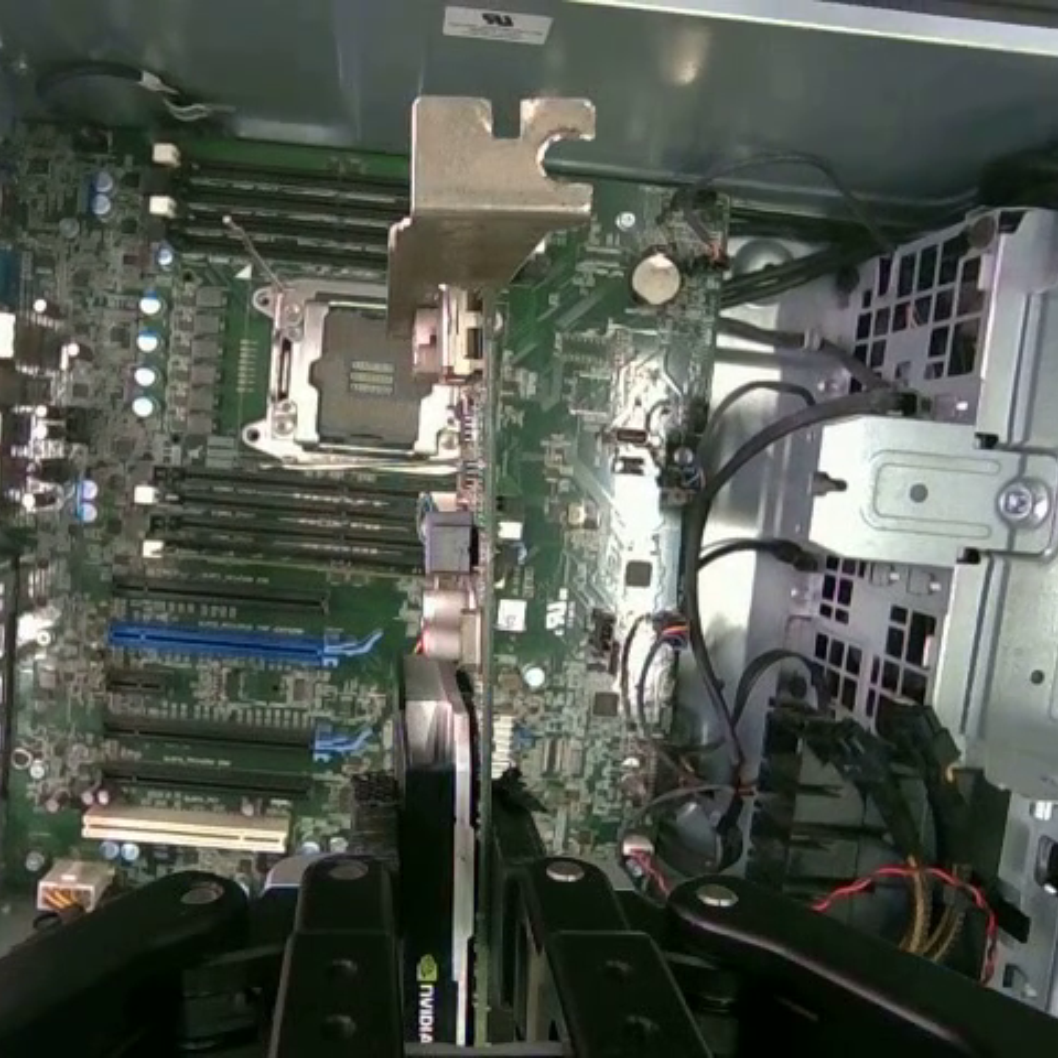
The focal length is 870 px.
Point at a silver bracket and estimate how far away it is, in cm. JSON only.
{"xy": [920, 497], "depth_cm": 29.2}
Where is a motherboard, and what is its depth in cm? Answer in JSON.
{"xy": [239, 494], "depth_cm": 36.2}
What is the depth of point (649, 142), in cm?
31.9
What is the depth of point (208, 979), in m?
0.096
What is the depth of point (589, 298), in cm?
36.0
